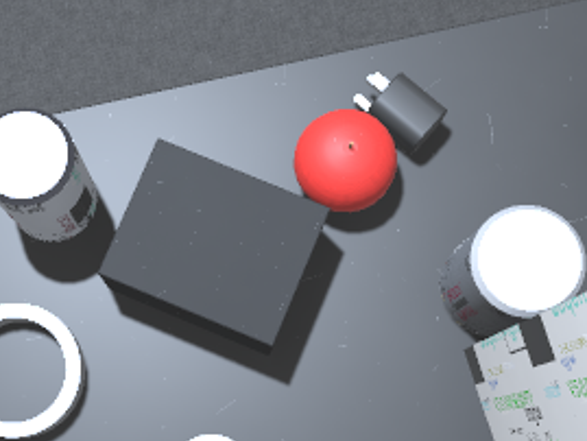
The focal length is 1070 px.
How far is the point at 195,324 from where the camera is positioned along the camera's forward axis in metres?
0.778

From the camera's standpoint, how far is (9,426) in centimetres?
73.8

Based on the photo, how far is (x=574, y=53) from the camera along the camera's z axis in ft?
2.786

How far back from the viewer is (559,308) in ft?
1.863

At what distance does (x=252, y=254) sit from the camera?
729 millimetres

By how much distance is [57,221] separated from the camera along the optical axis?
2.414 ft

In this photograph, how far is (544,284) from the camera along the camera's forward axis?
0.695 metres
